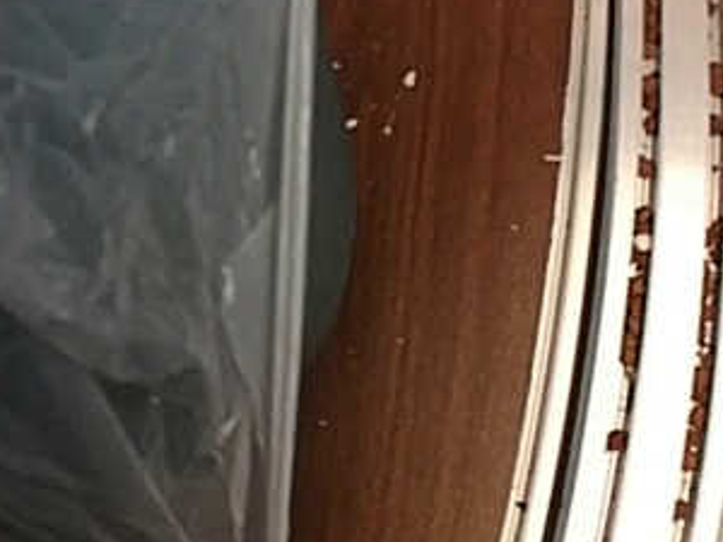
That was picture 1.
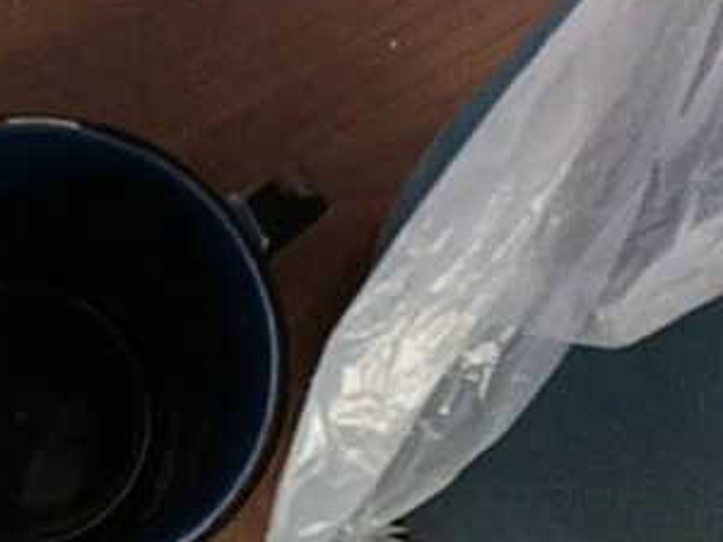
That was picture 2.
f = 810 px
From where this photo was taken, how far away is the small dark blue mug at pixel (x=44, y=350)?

approx. 8.1 in

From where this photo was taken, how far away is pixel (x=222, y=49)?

approx. 10.9 in

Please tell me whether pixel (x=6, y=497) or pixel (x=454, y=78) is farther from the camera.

pixel (x=454, y=78)

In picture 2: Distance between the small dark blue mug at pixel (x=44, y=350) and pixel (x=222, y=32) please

approx. 5.3 in

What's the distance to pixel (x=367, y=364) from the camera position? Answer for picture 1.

approx. 12.1 in

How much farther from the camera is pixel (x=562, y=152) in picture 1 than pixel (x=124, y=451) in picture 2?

4.4 in

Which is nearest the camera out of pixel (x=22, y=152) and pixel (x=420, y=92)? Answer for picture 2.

pixel (x=22, y=152)

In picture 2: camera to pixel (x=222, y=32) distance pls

approx. 11.0 in

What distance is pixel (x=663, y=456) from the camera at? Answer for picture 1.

approx. 11.1 in

